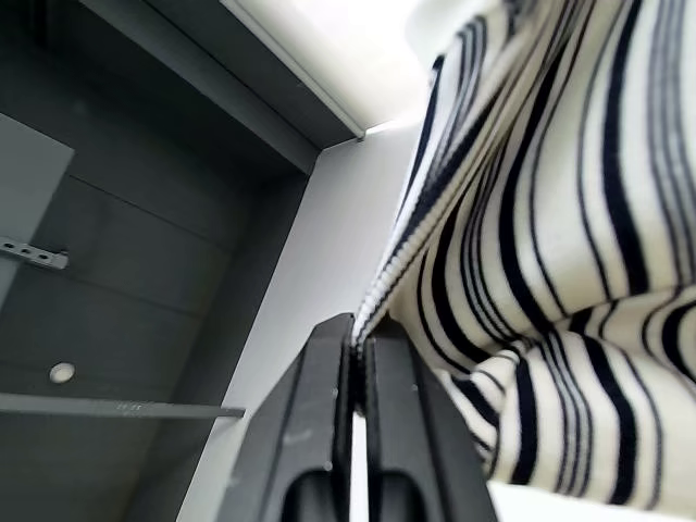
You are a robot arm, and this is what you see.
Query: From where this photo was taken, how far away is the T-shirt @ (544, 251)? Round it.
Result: 0.09 metres.
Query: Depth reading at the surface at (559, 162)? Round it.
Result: 0.09 metres.
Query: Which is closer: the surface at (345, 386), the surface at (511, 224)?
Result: The surface at (345, 386).
